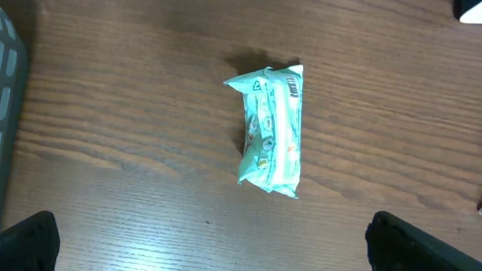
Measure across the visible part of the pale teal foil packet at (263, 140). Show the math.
True size: about 10.6 cm
Edges: (263, 69), (263, 189)
Apparent size = 189 - 69 = 120 px
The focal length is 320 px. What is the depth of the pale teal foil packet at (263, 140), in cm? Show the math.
Depth = focal length * true size / apparent size = 320 * 10.6 / 120 = 28.3 cm
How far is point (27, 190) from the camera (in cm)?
30.7
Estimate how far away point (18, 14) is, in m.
0.315
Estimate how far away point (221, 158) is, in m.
0.319
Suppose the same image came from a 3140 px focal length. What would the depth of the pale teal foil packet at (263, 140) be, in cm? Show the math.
Depth = focal length * true size / apparent size = 3140 * 10.6 / 120 = 277.4 cm
